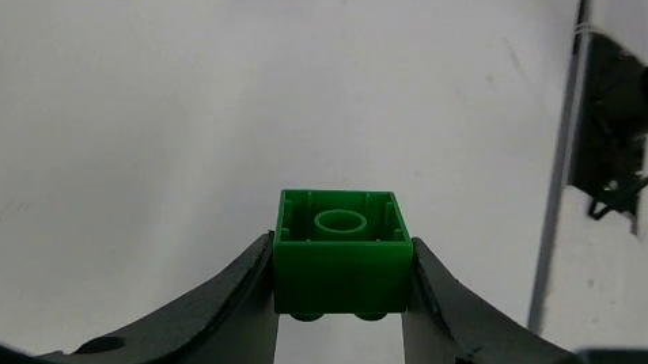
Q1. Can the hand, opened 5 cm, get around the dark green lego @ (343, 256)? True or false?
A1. True

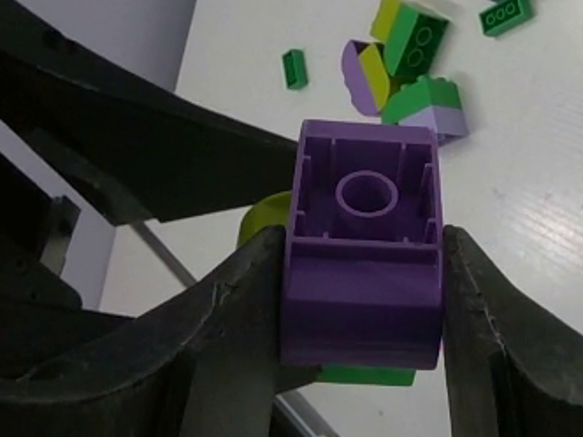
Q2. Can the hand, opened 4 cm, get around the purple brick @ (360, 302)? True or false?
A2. True

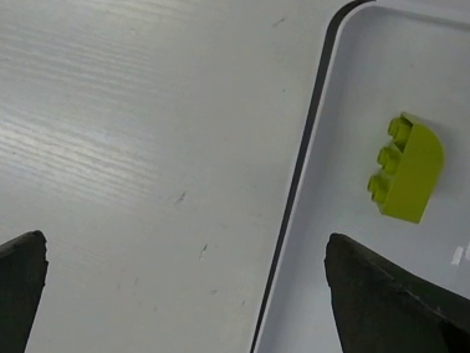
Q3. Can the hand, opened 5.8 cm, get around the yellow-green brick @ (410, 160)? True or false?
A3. True

